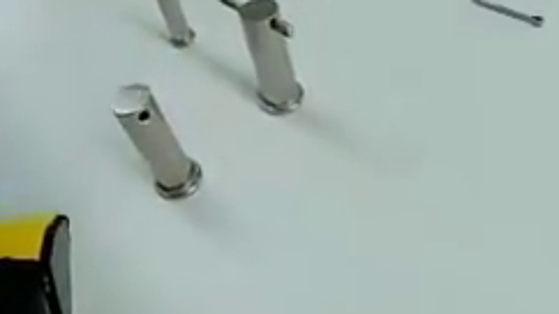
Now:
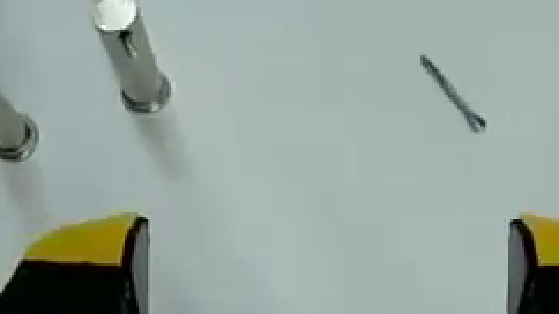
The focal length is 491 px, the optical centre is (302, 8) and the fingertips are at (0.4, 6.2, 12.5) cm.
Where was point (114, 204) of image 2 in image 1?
[298, 192]
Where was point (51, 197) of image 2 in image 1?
[239, 212]
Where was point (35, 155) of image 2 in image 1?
[201, 187]
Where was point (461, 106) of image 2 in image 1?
[519, 16]
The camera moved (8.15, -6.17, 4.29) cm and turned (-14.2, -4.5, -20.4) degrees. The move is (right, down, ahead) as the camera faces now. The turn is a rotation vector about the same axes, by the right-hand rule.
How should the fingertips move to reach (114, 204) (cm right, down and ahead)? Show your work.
In image 1: (298, 192)
Lens distortion: too large to triangulate
Estimated depth: about 19.6 cm
Right of the camera: about -8.4 cm
Down from the camera: about 8.8 cm
From the fingertips = (right, down, depth) - fingertips = (-8.4, 8.8, 19.6) - (0.4, 6.2, 12.5) = (-8.8, 2.6, 7.1) cm
Between the fingers? no
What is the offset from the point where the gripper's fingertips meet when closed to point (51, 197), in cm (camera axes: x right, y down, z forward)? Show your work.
In image 1: (239, 212)
Lens distortion: too large to triangulate
Estimated depth: about 19.3 cm
Right of the camera: about -11.5 cm
Down from the camera: about 8.7 cm
From the fingertips = (right, down, depth) - fingertips = (-11.5, 8.7, 19.3) - (0.4, 6.2, 12.5) = (-11.9, 2.5, 6.8) cm
Between the fingers? no
